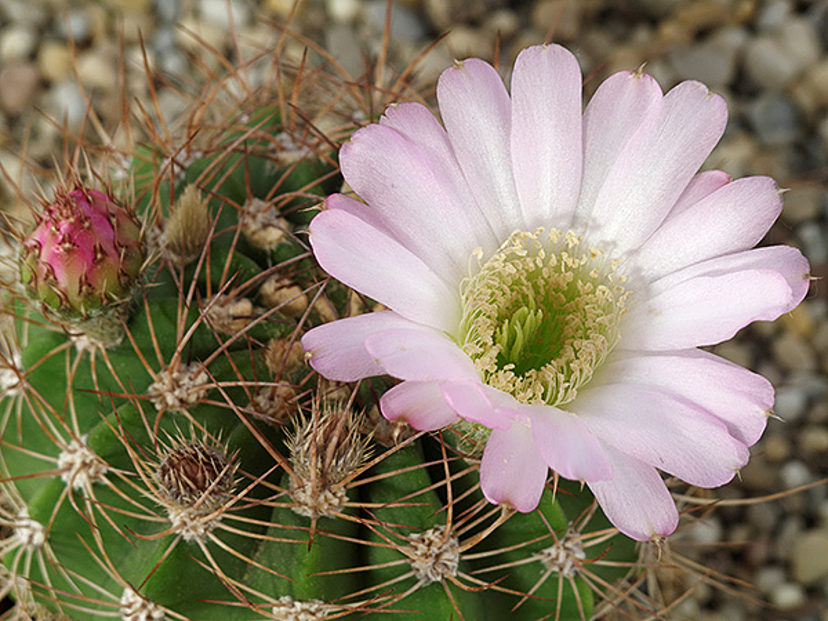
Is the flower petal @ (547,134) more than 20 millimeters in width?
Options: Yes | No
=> No
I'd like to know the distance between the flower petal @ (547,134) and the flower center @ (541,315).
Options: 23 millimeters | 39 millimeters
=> 23 millimeters
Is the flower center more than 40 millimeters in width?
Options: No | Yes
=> No
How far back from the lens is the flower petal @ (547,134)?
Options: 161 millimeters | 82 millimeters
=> 161 millimeters
